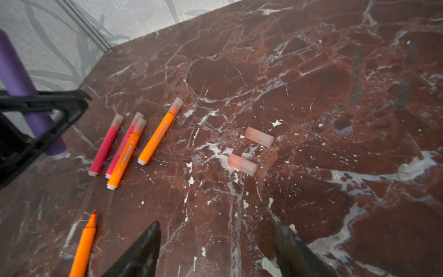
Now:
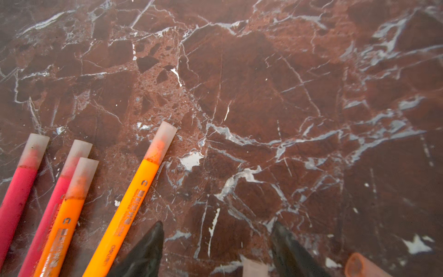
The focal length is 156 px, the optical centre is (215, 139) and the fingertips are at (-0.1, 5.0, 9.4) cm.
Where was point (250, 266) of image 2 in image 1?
[210, 145]
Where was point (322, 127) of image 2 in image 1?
[246, 89]
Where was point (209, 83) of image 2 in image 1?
[199, 82]
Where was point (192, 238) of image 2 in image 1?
[186, 141]
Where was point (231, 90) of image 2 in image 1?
[209, 83]
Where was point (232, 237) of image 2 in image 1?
[203, 136]
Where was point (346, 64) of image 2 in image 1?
[260, 63]
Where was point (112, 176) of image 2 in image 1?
[152, 126]
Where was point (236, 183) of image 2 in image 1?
[207, 117]
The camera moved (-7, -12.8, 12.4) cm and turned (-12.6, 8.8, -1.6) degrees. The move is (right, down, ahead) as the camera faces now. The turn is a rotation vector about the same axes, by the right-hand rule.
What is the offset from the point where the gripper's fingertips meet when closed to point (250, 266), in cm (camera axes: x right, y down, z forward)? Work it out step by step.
In image 1: (210, 145)
Lens distortion: small
Without the rotation = (210, 145) rotated by (12.6, -8.8, 1.6) degrees = (186, 110)
Disparity in y = 110 - 266 = -156 px
Pixels from centre = 110 - 139 = -29 px
Depth = (focal length * move down - pixels from centre * move ahead) / disparity = (156 * (-12.8) - (-29) * 12.4) / (-156) = (-1996.8 - (-359.6)) / (-156) = -1637.2 / (-156) = 10.5 cm
Right of the camera: about 2.4 cm
Down from the camera: about 8.0 cm
Offset = (right, down, depth) - fingertips = (2.4, 8.0, 10.5) - (-0.1, 5.0, 9.4) = (2.5, 3.0, 1.1) cm
Would closing now pinch that exact spot? no
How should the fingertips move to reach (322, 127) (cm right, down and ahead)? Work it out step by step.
In image 1: (246, 89)
Lens distortion: small
Without the rotation = (246, 89) rotated by (12.6, -8.8, 1.6) degrees = (225, 50)
Disparity in x = 225 - 322 = -97 px
Pixels from centre = 225 - 215 = 10 px
Depth = (focal length * move right - pixels from centre * move ahead) / disparity = (156 * (-7) - 10 * 12.4) / (-97) = (-1092 - 124) / (-97) = -1216 / (-97) = 12.5 cm
Right of the camera = (x - centre x) * depth / focal length = (322 - 215) * 12.5 / 156 = 8.6 cm
Down from the camera = (y - centre y) * depth / focal length = (127 - 139) * 12.5 / 156 = -1.0 cm
Offset = (right, down, depth) - fingertips = (8.6, -1.0, 12.5) - (-0.1, 5.0, 9.4) = (8.7, -6.0, 3.1) cm
Would closing now pinch that exact spot? no
